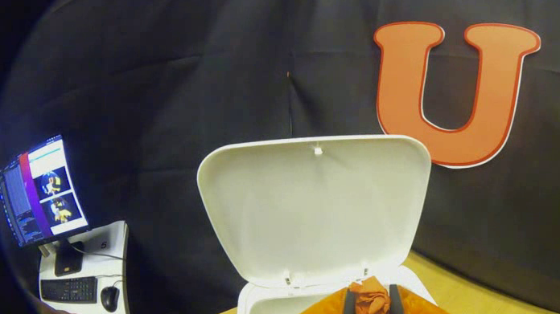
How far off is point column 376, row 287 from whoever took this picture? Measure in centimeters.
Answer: 12.8 centimeters, roughly.
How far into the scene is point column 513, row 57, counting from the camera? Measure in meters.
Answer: Roughly 0.254 meters from the viewpoint.
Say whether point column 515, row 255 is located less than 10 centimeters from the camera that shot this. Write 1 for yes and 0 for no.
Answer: 0
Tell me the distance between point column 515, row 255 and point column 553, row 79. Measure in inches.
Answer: About 14.6 inches apart.
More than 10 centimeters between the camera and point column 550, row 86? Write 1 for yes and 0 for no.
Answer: 1
